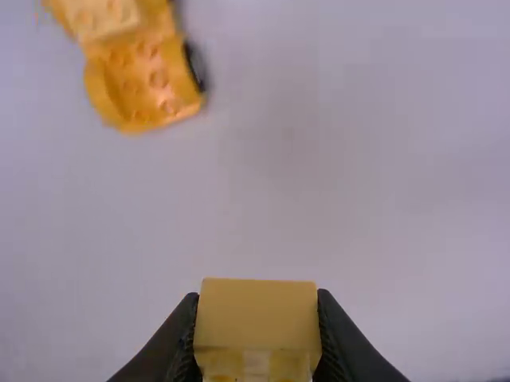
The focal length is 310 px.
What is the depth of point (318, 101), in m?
0.188
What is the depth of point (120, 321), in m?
0.256
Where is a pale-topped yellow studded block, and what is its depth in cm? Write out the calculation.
Location: (257, 333)
Opposite edges: (195, 330), (318, 330)
Size in pixels = 318 - 195 = 123 px
Actual size ≈ 3.1 cm
Depth = focal length · actual size / size in pixels = 310 · 3.1 / 123 = 7.8 cm
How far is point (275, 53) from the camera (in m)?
0.178
